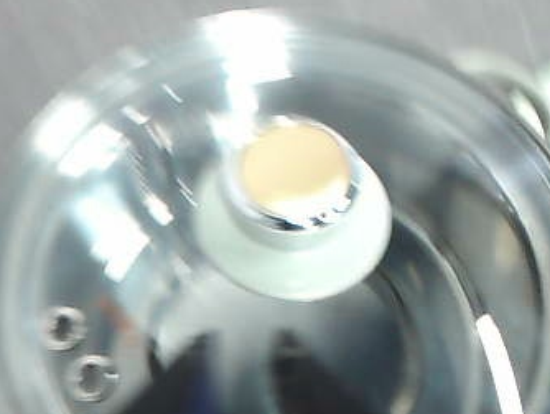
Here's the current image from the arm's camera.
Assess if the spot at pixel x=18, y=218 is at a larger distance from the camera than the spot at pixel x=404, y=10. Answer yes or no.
no
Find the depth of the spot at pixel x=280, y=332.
Depth: 34.8 cm.
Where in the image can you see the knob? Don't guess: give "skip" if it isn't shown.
x=295, y=177
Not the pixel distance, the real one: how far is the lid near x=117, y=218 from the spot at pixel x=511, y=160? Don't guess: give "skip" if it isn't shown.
About 18.0 cm.
